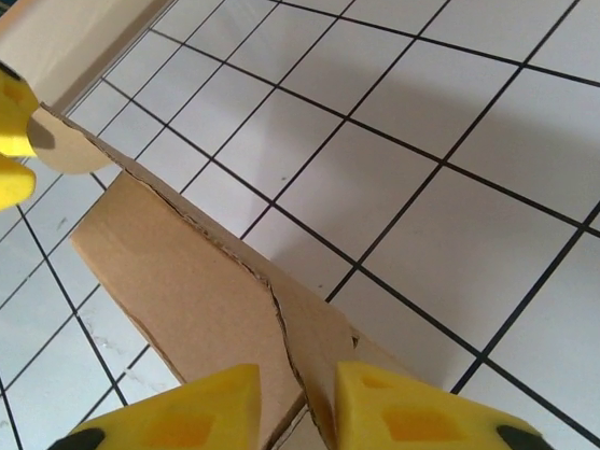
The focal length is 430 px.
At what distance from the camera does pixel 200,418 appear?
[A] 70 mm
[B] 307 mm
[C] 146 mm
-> [A] 70 mm
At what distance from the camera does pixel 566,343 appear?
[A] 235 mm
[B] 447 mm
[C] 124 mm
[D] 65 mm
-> [A] 235 mm
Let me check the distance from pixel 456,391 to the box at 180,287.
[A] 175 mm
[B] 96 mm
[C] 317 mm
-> [A] 175 mm
